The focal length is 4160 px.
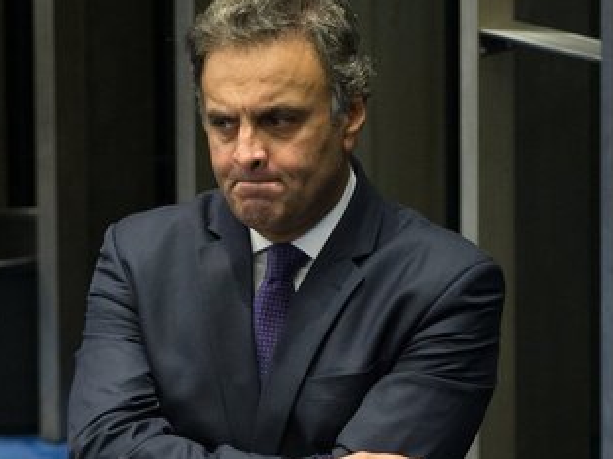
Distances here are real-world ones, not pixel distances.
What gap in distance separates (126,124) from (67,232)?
399 millimetres

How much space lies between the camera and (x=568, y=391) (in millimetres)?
9954

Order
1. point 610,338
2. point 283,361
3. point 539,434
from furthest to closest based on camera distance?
point 539,434 > point 610,338 > point 283,361

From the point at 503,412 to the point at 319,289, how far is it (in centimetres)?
400

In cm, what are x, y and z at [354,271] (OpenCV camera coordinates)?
(7, 6, 571)

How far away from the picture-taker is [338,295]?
5.68 metres

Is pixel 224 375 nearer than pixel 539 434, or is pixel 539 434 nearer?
pixel 224 375

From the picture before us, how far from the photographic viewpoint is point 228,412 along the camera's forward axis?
18.7 feet

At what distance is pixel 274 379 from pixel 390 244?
275mm

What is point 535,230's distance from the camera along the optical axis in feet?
31.6

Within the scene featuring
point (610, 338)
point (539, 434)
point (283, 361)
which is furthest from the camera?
point (539, 434)

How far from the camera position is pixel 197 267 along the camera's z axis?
19.1 feet

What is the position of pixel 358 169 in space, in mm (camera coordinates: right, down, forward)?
(74, -85, 5897)

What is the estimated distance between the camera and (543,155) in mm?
9559

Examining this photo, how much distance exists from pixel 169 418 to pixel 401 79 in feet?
14.2

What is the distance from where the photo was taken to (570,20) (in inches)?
383

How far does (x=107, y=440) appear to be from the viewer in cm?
567

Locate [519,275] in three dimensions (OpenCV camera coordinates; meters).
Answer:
(0.49, 0.11, 9.62)

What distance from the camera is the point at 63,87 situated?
11174 millimetres

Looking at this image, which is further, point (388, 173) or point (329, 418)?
point (388, 173)

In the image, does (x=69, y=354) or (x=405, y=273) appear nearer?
(x=405, y=273)

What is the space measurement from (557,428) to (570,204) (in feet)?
1.89

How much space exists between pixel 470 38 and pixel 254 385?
11.2ft
